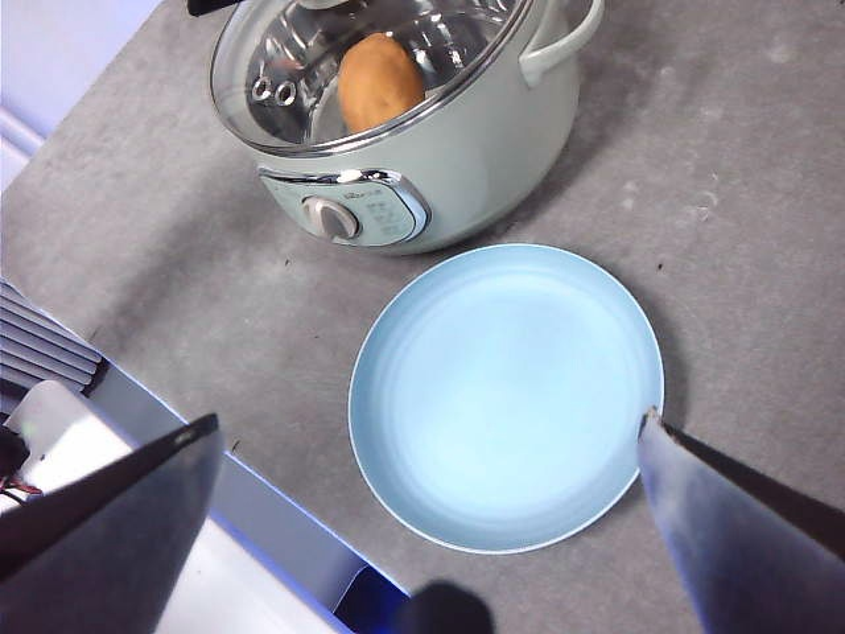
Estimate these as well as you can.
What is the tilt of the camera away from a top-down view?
~34°
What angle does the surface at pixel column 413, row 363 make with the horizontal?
~8°
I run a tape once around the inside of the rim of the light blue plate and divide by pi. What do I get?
~19.1 cm
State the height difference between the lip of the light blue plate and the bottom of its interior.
~1.8 cm
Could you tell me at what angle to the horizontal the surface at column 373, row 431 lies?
~33°
